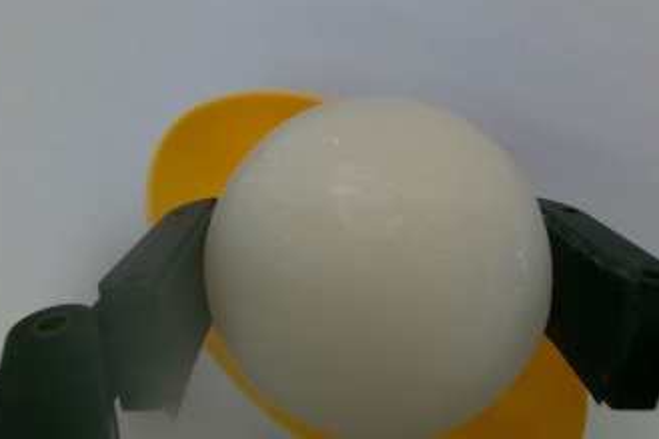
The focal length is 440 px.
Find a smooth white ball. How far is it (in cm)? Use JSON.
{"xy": [379, 261], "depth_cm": 7.0}
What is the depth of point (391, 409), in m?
0.073
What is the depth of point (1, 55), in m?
0.211
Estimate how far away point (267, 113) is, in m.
0.131
